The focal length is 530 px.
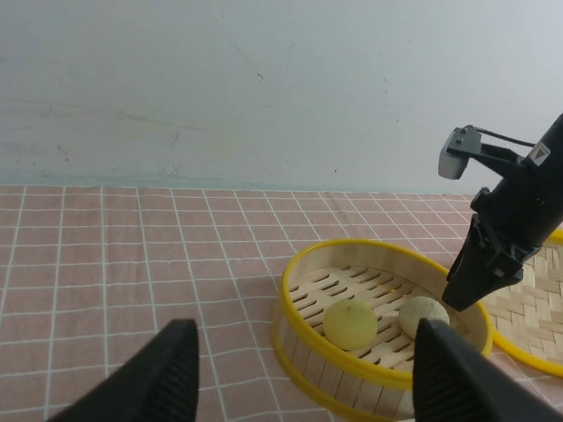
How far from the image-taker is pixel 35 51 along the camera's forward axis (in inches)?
25.44

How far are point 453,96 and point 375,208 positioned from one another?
0.22 meters

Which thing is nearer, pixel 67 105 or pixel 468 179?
pixel 67 105

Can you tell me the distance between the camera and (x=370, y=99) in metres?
0.82

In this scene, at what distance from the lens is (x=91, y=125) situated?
71.6cm

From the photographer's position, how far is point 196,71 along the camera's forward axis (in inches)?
28.17

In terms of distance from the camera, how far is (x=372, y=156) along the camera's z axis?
0.88 metres

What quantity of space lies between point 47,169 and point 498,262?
0.59 m

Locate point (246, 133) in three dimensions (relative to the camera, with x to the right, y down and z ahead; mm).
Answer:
(-52, -115, 789)

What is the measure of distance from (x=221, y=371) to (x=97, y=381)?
0.355 ft

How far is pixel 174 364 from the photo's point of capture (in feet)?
0.35

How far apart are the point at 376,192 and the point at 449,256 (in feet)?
0.64

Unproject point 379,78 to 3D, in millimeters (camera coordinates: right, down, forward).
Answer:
(147, -200, 800)

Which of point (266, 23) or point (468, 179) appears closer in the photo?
point (266, 23)

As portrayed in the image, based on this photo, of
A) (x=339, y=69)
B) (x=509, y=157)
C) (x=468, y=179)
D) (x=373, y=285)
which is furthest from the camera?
(x=468, y=179)

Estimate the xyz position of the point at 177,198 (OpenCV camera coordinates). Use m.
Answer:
(-0.149, -0.017, 0.759)

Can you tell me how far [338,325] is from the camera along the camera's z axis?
0.51 m

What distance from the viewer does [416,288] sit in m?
0.63

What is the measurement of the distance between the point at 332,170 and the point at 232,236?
9.81 inches

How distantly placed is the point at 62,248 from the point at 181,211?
17.2 centimetres

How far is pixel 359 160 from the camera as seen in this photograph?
877 mm

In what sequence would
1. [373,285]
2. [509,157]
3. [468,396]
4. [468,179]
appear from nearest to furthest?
[468,396], [509,157], [373,285], [468,179]
